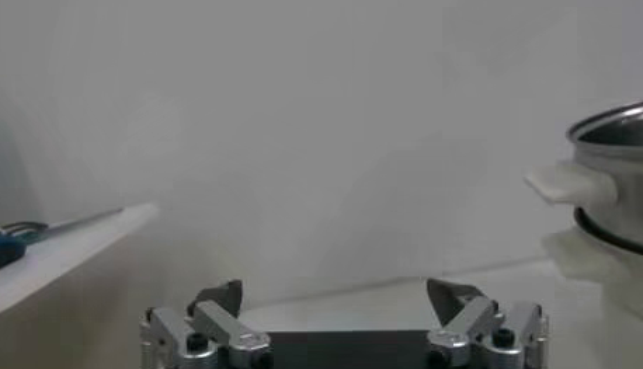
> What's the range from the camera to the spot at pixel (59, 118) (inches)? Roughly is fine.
28
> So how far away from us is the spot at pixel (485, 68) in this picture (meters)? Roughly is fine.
0.63
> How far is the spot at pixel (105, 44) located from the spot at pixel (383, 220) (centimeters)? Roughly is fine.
49
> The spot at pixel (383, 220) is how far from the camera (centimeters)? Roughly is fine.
69
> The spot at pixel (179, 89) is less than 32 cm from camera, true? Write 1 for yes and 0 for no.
0
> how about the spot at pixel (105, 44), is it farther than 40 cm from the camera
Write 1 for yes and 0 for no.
1
